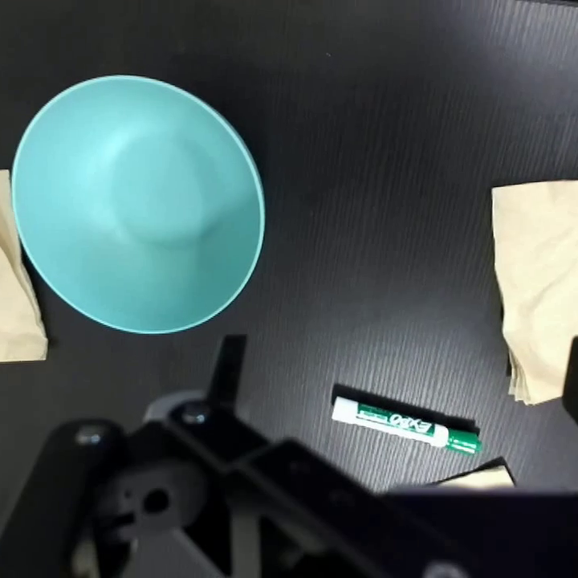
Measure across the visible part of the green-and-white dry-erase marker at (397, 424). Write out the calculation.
Actual span ≈ 12.4 cm
Edges: (333, 407), (480, 446)
Span in pixels = √((480 − 333)² + (446 − 407)²) = 152 px
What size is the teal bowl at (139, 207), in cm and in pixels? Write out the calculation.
Actual span ≈ 17.2 cm
Edges: (138, 77), (138, 332)
Span in pixels = 332 − 77 = 255 px
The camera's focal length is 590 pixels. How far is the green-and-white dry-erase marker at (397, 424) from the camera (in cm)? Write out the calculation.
Depth = focal length × actual span / span in pixels = 590 × 12.4 / 152 = 48.1 cm
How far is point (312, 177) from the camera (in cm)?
43.0
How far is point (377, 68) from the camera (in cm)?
39.8
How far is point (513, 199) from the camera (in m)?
0.412
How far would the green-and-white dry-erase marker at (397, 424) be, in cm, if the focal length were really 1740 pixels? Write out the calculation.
Depth = focal length × actual span / span in pixels = 1740 × 12.4 / 152 = 141.9 cm
